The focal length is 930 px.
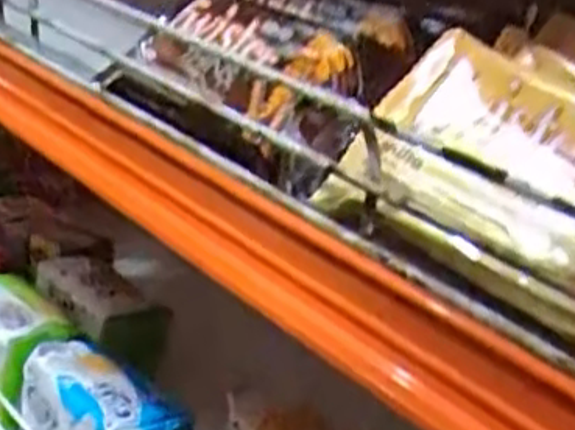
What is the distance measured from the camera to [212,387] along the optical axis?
3.000ft

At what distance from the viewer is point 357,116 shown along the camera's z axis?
0.943ft

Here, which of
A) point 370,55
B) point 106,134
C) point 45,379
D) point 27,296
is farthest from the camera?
point 27,296

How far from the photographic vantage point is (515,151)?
0.936 ft

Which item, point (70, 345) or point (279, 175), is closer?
point (279, 175)

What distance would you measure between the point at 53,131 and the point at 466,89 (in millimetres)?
212

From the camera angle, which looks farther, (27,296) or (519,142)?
(27,296)

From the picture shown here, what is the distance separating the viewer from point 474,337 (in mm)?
265

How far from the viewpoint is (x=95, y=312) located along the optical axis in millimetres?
691

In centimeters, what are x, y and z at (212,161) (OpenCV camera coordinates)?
(-2.8, -2.0, 34.4)

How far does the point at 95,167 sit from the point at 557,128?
0.21 meters

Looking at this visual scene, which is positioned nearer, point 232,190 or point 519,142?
point 519,142

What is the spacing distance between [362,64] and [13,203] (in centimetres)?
60.8

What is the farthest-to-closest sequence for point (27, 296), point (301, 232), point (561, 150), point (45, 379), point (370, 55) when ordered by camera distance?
point (27, 296) > point (45, 379) > point (370, 55) > point (301, 232) > point (561, 150)

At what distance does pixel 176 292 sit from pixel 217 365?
0.09 meters

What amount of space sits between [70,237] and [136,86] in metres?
0.49

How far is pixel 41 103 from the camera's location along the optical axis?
45.9cm

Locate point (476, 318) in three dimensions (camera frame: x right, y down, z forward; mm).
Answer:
(53, 29, 263)

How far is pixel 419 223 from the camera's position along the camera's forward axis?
0.29 meters

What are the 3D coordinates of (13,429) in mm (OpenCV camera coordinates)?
(-189, 148, 634)

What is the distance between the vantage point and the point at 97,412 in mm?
564

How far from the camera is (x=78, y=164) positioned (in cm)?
41.7

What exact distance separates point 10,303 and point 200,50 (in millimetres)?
394
